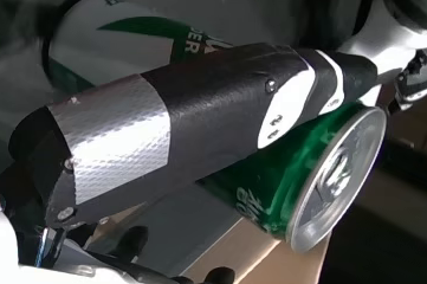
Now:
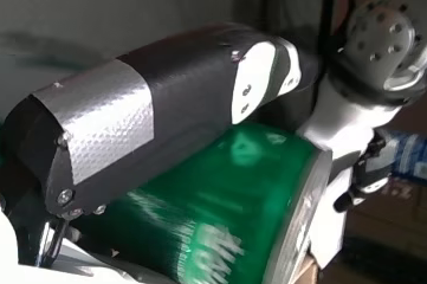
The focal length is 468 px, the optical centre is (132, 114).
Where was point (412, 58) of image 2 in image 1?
out of view
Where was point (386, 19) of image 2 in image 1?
out of view
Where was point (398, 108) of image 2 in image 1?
out of view
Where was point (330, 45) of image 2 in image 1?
out of view
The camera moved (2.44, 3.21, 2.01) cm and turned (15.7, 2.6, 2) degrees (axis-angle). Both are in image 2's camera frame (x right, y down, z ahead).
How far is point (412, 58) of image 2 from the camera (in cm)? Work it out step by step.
Same point in image 1: out of view, so can't triangulate
Estimated depth ≈ 29.7 cm
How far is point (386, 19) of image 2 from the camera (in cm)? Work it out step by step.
Same point in image 1: out of view, so can't triangulate
Estimated depth ≈ 29.7 cm
